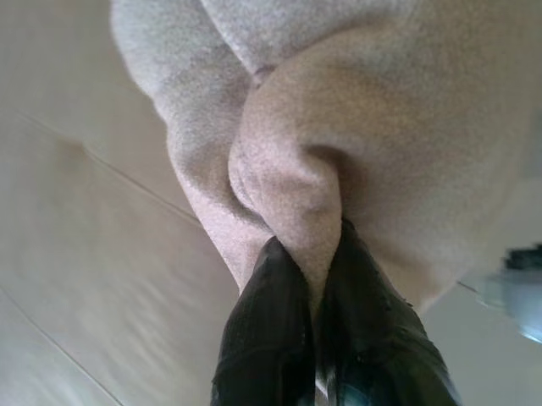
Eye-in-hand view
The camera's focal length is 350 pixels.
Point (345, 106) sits 2.5 in from the camera.
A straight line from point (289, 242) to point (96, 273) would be 15.5 in long.
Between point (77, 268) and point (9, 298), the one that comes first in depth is point (77, 268).
